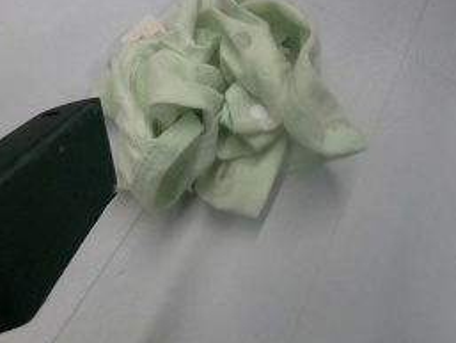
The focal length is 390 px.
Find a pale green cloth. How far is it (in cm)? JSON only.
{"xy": [222, 109], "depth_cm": 18.2}
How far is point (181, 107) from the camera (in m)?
0.161
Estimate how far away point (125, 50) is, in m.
0.183
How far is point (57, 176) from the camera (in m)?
0.069
